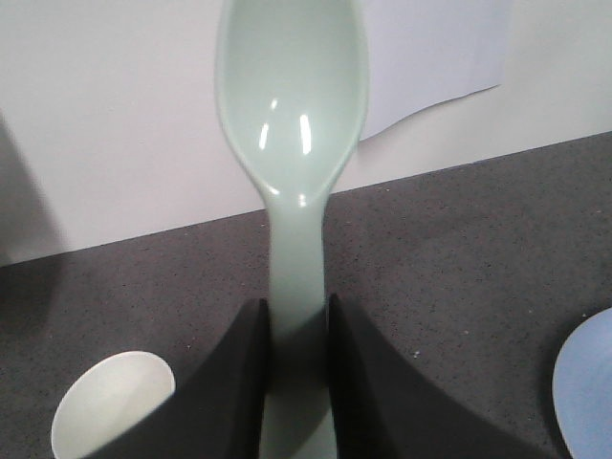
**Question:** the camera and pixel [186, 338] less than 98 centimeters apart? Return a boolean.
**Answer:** True

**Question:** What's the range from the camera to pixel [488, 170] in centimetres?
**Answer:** 67

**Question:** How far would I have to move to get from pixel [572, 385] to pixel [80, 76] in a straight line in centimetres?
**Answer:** 59

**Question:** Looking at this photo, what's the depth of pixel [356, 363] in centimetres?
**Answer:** 8

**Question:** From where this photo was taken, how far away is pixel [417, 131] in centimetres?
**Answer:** 65

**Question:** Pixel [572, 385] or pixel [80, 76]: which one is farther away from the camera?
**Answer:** pixel [80, 76]

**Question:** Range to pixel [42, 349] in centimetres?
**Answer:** 56

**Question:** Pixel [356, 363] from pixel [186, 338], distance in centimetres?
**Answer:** 48

